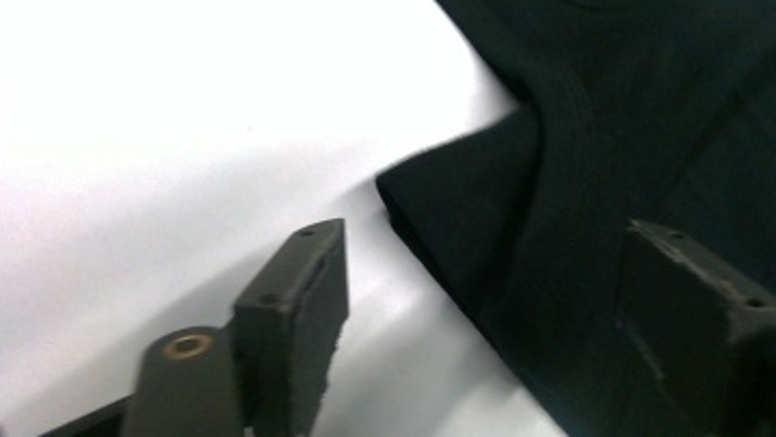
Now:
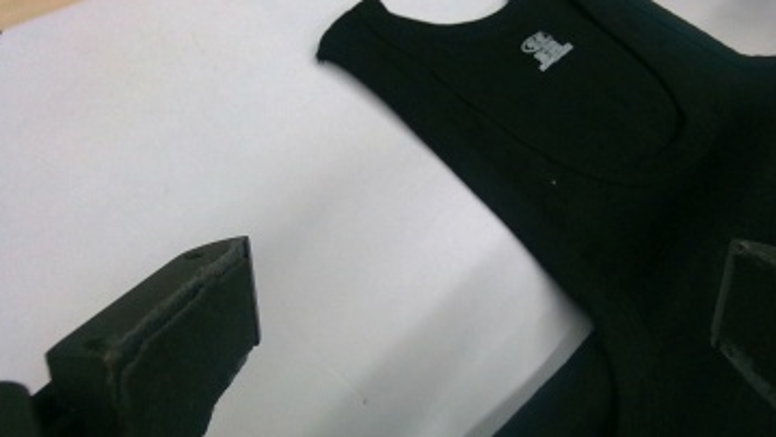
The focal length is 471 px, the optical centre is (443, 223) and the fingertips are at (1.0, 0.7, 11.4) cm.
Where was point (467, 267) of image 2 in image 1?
[407, 43]
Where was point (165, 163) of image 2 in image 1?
out of view
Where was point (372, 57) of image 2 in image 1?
out of view
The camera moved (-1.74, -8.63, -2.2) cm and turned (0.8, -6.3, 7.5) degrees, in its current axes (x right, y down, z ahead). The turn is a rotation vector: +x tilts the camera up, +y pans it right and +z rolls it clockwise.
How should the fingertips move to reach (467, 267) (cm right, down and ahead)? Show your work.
In image 1: (407, 43)
Lens distortion: small
Without the rotation = (407, 43) rotated by (-0.8, 6.3, -7.5) degrees = (436, 54)
Parallax in y = 54 - 267 = -213 px
Pixels from centre = 54 - 223 = -169 px
Depth = (focal length * move down - pixels from centre * move ahead) / parallax = (471 * (-8.63) - (-169) * (-2.2)) / (-213) = (-4064.73 - 371.8) / (-213) = -4436.53 / (-213) = 20.8 cm
Right of the camera = (x - centre x) * depth / focal length = (467 - 443) * 20.8 / 471 = 1.1 cm
Down from the camera = (y - centre y) * depth / focal length = (267 - 223) * 20.8 / 471 = 1.9 cm
Offset = (right, down, depth) - fingertips = (1.1, 1.9, 20.8) - (1.0, 0.7, 11.4) = (0.1, 1.2, 9.4) cm
Between the fingers? no
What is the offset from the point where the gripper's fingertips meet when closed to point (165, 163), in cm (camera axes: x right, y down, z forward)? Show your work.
In image 1: out of view, so can't triangulate
Depth ~ 20.5 cm
Right of the camera = (x - centre x) * depth / focal length = (165 - 443) * 20.5 / 471 = -12.1 cm
Down from the camera = (y - centre y) * depth / focal length = (163 - 223) * 20.5 / 471 = -2.6 cm
Offset = (right, down, depth) - fingertips = (-12.1, -2.6, 20.5) - (1.0, 0.7, 11.4) = (-13.1, -3.3, 9.1) cm
Between the fingers? no
